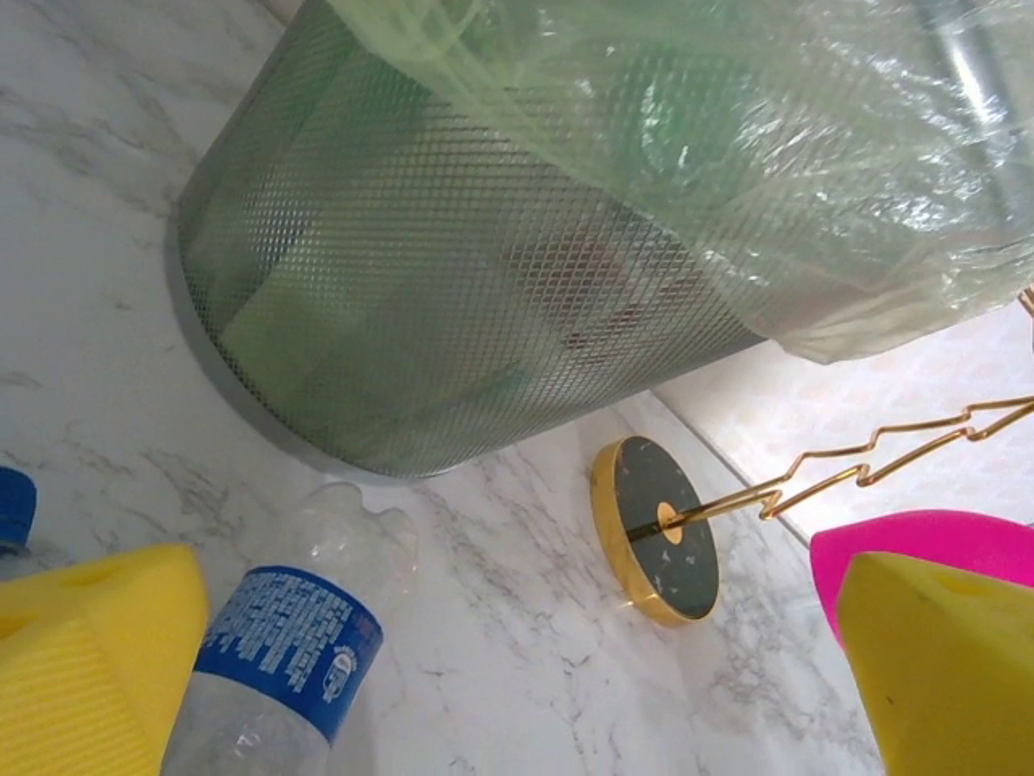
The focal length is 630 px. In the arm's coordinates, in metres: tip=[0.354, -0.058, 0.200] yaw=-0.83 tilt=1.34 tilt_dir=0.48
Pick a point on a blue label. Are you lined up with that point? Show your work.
Blue label: pixel (288, 637)
Spot straight below the gripper: (65, 745)
Offset right in the picture ≈ 0.035 m
Offset up in the picture ≈ 0.030 m
Picture right, in the arm's axes = (cos(yaw), sin(yaw)) = (cos(-0.83), sin(-0.83)) = (0.675, -0.738)
Picture up, in the arm's axes = (-sin(yaw), cos(yaw)) = (0.738, 0.675)
Move = offset right × picture right + offset up × picture up = 0.035 × (0.675, -0.738) + 0.030 × (0.738, 0.675) = (0.046, -0.006) m
Target = tip + move = (0.354, -0.058) + (0.046, -0.006) = (0.400, -0.064) m
Distance to move = √(0.046² + (-0.006)²) = 0.046 m
Lined up (within 0.02 m)? 0.046 ≥ 0.02, so no
